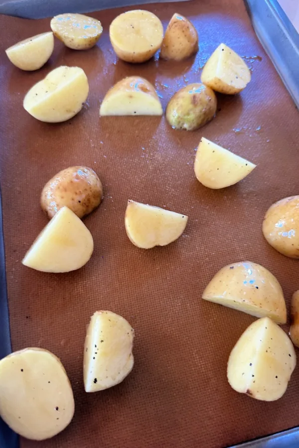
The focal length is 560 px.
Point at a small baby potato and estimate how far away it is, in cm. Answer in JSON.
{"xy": [72, 191], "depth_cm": 38.7}
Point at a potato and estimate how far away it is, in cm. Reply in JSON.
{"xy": [248, 291], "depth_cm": 34.7}
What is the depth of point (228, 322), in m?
0.359
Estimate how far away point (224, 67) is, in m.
0.448
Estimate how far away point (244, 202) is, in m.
0.408
